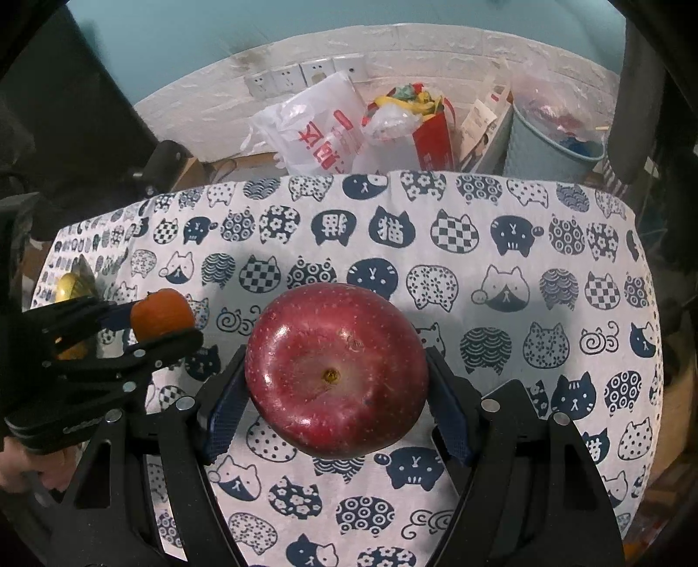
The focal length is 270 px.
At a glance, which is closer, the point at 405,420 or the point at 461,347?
the point at 405,420

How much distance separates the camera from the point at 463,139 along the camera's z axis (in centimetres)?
54.1

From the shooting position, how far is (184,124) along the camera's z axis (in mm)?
713

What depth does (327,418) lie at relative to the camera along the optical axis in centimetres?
7.6

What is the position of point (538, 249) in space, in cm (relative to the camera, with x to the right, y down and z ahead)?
(16.1, -2.7, 17.0)

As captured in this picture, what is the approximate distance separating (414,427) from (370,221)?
158 millimetres

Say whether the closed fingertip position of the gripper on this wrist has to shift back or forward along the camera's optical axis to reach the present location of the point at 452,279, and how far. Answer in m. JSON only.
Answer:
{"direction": "forward", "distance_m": 0.059}

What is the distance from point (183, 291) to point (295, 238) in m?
0.127

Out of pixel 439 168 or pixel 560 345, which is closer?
pixel 560 345

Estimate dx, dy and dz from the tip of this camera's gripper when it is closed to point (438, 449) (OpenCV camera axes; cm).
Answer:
(6.5, 7.3, 1.4)

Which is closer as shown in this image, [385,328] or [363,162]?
[385,328]

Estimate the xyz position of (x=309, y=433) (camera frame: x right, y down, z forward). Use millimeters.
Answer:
(-9, 48, 76)

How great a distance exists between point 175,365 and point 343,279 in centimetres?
17.5

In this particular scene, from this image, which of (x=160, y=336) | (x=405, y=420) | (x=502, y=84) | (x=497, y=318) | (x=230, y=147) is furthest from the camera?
(x=230, y=147)

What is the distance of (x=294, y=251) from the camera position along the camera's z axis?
22.2cm

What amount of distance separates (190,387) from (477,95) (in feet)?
2.561

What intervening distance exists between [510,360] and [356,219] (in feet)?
0.533

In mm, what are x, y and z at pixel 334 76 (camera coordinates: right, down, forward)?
(-8, -504, 520)

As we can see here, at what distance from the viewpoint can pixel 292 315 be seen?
0.090 meters

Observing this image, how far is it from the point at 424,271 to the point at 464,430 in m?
0.142

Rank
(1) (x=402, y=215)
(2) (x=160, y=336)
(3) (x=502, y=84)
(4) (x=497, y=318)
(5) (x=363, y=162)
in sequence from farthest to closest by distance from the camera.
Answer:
(5) (x=363, y=162)
(3) (x=502, y=84)
(1) (x=402, y=215)
(4) (x=497, y=318)
(2) (x=160, y=336)

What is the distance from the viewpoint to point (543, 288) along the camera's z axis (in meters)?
0.165

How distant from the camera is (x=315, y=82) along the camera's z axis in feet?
1.835

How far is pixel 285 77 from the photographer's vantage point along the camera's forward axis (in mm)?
552

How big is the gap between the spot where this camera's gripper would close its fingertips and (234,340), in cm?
12.0

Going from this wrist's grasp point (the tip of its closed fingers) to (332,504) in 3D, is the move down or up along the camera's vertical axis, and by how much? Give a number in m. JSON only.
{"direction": "down", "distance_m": 0.120}

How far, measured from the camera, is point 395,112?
1.402 ft
